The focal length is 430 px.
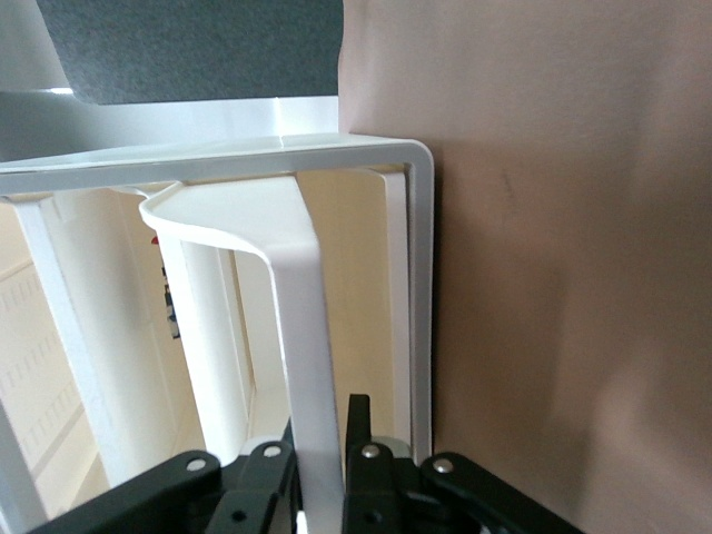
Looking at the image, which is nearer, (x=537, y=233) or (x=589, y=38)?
(x=589, y=38)

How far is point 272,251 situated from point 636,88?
0.10 m

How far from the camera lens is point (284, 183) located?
21.7 centimetres

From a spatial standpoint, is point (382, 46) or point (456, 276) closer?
point (456, 276)

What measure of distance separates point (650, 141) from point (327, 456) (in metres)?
0.12

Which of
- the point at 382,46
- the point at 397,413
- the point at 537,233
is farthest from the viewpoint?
the point at 382,46

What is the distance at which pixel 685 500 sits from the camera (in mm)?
105

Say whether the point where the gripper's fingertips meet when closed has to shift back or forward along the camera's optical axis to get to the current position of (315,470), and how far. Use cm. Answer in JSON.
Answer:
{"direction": "back", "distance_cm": 4.3}

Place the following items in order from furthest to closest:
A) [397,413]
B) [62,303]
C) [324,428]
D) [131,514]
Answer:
[397,413], [62,303], [324,428], [131,514]

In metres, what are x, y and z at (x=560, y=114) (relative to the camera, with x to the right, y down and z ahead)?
(0.065, -0.051, 0.140)

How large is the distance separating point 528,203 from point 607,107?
4.9cm

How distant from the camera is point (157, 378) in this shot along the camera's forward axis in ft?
1.19

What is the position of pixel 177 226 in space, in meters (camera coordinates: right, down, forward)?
(-0.060, -0.015, 0.141)

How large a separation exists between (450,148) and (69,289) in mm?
229

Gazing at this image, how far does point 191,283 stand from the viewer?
0.834 feet

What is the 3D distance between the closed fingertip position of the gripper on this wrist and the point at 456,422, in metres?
0.13

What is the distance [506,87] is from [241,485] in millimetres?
167

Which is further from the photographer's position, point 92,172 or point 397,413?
point 397,413

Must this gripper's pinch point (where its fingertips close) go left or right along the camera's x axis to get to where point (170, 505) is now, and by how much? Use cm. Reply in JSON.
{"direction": "left", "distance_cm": 3.3}

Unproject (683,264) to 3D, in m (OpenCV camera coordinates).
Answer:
(0.075, -0.002, 0.099)

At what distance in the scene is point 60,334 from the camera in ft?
0.81

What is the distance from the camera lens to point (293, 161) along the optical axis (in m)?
0.23

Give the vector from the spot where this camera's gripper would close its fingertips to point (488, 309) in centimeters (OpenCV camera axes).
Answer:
(7.2, -4.4, 4.2)

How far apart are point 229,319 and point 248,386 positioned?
82 mm

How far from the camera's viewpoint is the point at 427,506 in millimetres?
108

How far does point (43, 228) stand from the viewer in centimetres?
22.8

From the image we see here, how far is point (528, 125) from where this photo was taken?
159 millimetres
